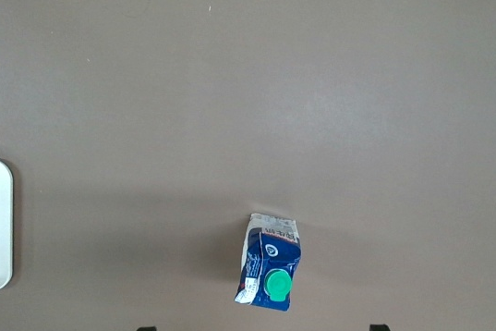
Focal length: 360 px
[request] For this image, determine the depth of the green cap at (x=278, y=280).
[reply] around 16.3 in
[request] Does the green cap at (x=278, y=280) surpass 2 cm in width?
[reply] yes
